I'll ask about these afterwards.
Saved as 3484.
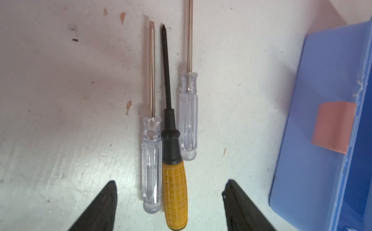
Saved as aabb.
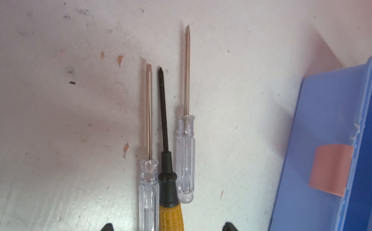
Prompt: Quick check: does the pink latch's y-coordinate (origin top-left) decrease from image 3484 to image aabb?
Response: no

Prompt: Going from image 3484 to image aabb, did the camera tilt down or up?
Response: up

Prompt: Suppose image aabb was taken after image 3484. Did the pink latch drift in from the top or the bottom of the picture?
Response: the top

